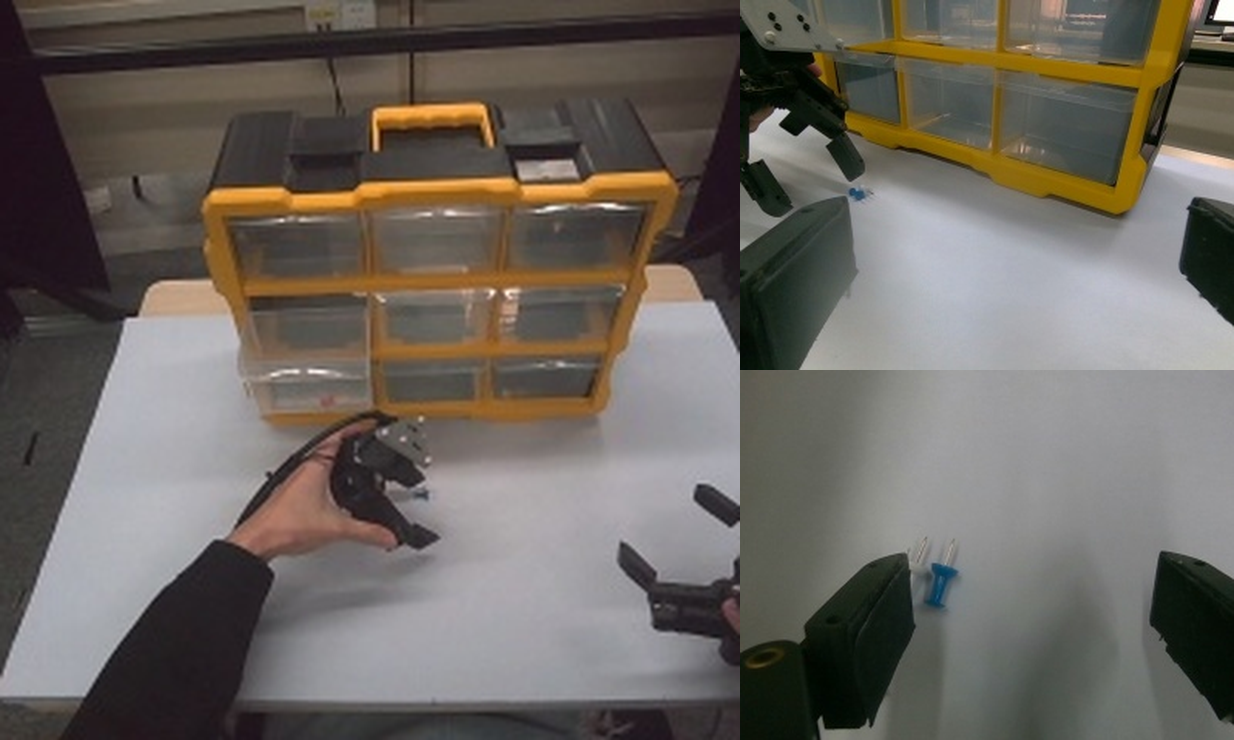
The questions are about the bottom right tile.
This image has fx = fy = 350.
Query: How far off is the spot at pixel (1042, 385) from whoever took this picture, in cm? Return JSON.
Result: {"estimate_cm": 14.4}
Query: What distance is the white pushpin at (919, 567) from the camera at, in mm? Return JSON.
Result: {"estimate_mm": 117}
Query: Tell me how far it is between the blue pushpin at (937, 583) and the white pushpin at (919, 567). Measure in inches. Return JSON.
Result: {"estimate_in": 0.4}
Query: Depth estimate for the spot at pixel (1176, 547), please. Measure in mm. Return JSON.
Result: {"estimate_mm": 123}
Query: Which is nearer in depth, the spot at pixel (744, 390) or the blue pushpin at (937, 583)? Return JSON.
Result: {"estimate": "blue pushpin at (937, 583)"}
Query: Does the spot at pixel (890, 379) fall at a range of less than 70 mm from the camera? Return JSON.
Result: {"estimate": false}
